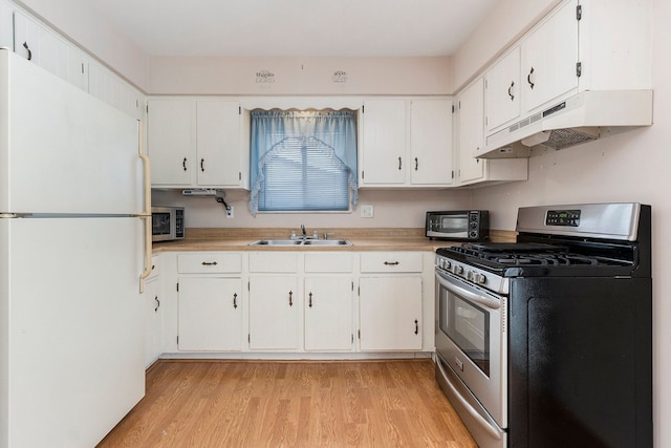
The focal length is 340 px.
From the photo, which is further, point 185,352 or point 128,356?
point 185,352

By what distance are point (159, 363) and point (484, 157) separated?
9.02 ft

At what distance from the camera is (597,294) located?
54.2 inches

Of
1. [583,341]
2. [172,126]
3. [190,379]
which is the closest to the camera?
[583,341]

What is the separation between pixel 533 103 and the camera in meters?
1.82

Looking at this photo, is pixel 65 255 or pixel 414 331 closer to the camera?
pixel 65 255

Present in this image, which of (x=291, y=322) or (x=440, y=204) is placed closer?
(x=291, y=322)

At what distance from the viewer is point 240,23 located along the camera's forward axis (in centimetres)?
234

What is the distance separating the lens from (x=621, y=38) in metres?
1.43

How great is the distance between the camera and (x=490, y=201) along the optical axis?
282cm

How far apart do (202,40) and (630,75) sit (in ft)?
8.55

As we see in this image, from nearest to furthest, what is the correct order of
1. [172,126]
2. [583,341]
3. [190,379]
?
1. [583,341]
2. [190,379]
3. [172,126]

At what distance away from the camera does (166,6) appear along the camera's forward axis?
215 centimetres

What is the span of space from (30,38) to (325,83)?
1.84 metres

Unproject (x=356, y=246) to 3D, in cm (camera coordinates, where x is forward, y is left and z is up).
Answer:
(250, -16, -16)

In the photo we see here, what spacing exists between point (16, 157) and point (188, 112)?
179 centimetres

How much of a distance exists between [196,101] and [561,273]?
2785mm

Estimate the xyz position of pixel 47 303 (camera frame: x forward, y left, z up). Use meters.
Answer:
(1.30, 1.09, -0.30)

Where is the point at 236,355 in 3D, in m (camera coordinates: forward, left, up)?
(2.57, 0.75, -0.99)

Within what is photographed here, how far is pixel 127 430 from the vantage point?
1763mm

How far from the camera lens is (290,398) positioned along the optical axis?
2064 mm

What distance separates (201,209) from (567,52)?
284 cm

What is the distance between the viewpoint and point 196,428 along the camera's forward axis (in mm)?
1779
